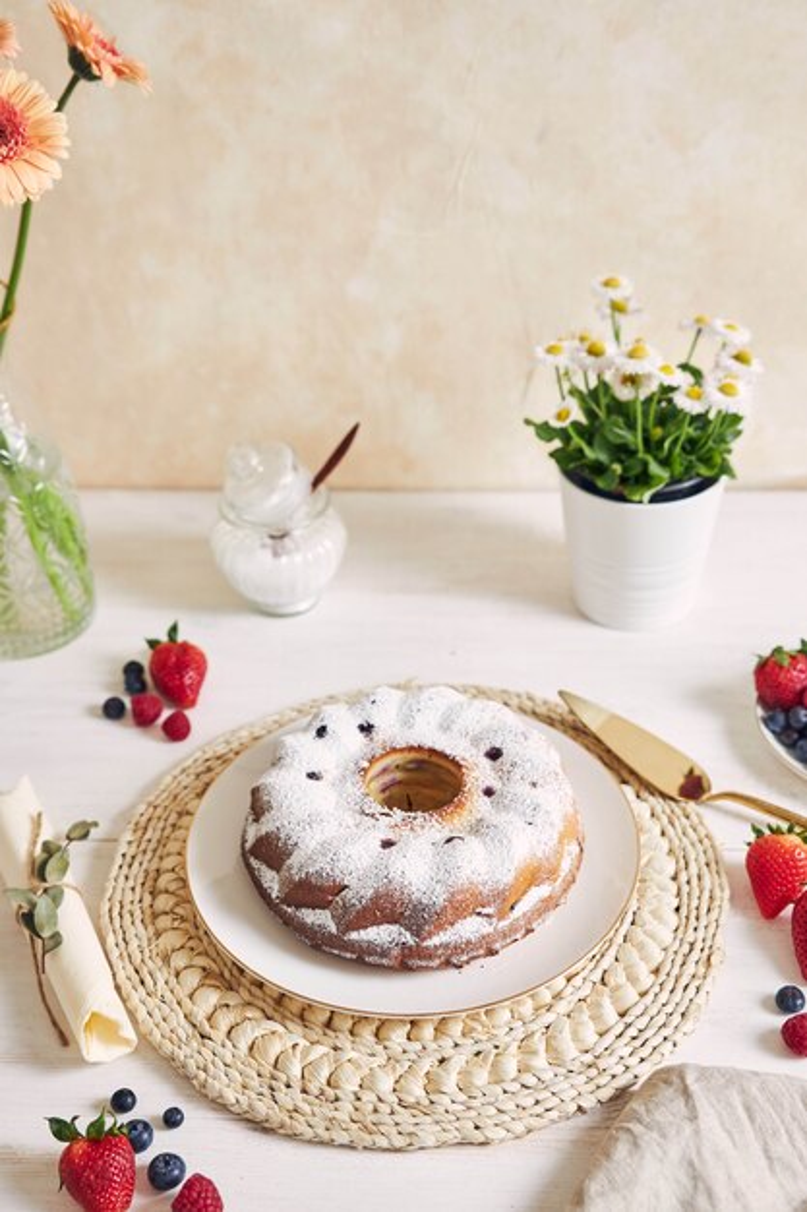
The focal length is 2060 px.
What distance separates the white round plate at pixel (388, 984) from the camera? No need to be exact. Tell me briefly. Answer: Approximately 1.3m.
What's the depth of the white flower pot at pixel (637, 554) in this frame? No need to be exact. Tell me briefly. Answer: Looks like 1.5m.
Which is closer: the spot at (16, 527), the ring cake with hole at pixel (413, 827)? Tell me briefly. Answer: The ring cake with hole at pixel (413, 827), by the look of it.
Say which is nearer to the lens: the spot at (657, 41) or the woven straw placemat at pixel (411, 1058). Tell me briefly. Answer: It looks like the woven straw placemat at pixel (411, 1058) is nearer.
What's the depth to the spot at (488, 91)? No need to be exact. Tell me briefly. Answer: Its depth is about 1.6m.
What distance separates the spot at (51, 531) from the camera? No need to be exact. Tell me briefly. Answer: 1.5m or so.
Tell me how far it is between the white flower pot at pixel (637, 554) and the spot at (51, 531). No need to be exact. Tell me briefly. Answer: I get 0.4m.
